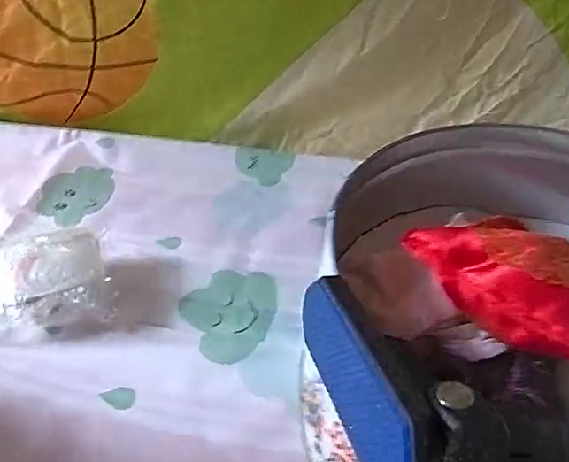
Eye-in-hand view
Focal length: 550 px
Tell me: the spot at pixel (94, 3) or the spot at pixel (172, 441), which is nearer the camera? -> the spot at pixel (172, 441)
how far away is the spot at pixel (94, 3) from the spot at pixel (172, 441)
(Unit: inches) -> 10 inches
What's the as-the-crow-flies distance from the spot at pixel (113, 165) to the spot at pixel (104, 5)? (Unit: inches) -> 4 inches
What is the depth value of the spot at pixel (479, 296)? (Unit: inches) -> 7 inches
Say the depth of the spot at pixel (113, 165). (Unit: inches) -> 14 inches
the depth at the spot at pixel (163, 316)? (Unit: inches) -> 10 inches
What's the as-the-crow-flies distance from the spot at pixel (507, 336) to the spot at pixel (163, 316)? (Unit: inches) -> 6 inches
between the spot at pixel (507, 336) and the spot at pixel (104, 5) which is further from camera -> the spot at pixel (104, 5)
